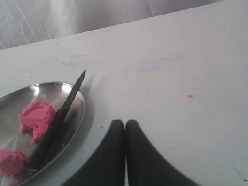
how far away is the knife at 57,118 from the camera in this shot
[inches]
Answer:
Maybe 16.0 in.
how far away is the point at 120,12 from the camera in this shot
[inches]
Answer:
Maybe 29.3 in.
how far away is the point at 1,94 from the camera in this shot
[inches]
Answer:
Maybe 22.1 in.
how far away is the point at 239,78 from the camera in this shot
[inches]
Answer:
Maybe 16.5 in.
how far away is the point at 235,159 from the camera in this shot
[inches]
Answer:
Maybe 11.8 in.
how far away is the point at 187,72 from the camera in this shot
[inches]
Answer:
Maybe 18.3 in.
